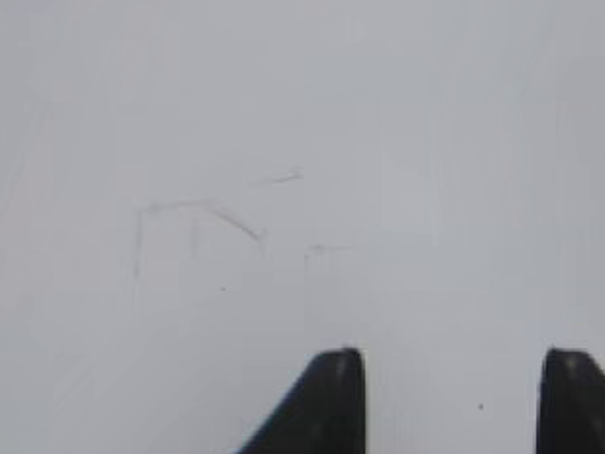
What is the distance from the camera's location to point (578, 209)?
29.6cm

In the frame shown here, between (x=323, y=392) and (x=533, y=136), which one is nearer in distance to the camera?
(x=323, y=392)

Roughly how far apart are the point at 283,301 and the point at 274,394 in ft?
0.10

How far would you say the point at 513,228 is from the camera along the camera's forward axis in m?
0.29

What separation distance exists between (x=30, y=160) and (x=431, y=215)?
13.3cm

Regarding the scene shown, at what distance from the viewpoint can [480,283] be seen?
11.15 inches

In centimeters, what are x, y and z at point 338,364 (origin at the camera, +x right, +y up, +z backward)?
(0.4, -1.6, -11.4)

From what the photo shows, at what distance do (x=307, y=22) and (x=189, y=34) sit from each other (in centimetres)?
4.3

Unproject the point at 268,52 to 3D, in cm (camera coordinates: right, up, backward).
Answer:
(-1.3, 6.4, -35.3)

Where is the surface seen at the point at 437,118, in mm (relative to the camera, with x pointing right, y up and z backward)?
(46, 37, -325)

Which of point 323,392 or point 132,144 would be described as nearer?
point 323,392

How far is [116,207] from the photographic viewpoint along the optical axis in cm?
31.4

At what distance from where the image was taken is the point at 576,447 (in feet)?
0.31

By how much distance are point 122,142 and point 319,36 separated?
0.08m

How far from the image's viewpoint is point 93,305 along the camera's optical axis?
29.2 cm

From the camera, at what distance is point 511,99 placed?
32.8 cm

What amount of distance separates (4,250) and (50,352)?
0.137ft

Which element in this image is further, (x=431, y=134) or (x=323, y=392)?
(x=431, y=134)

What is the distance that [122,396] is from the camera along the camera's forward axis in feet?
0.90

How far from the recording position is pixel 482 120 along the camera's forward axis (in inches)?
12.70

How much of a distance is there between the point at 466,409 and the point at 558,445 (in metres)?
0.16
